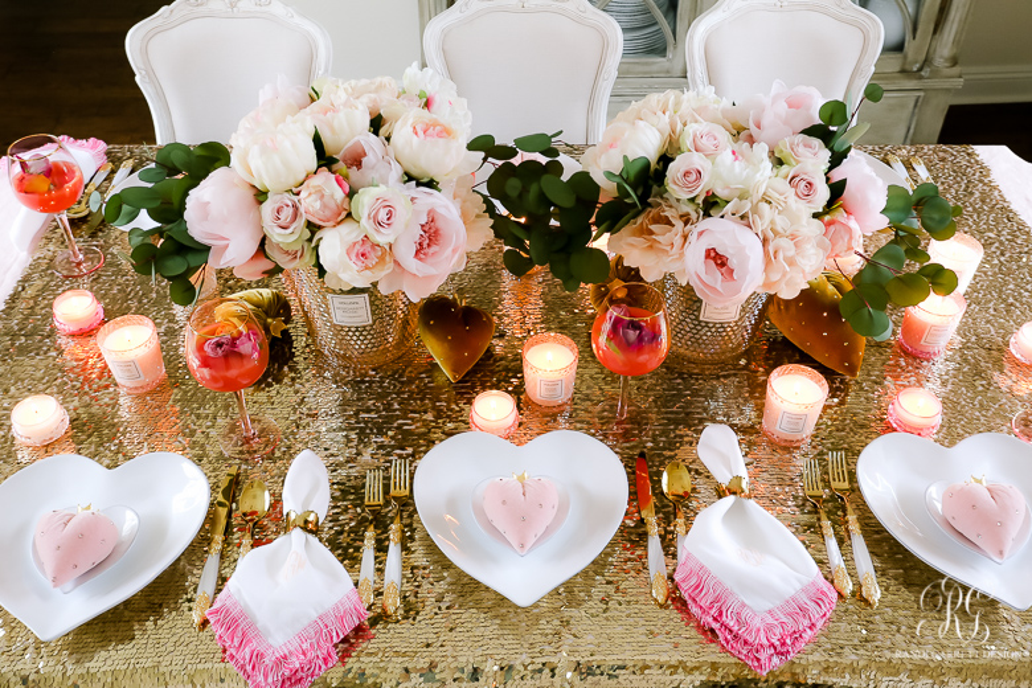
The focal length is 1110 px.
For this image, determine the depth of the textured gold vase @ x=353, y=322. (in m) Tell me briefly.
1.56 m.
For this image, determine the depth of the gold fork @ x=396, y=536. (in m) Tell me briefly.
1.39 m.
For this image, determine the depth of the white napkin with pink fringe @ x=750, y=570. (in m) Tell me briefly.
1.31 m.
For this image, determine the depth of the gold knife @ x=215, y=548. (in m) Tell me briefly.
1.37 m.
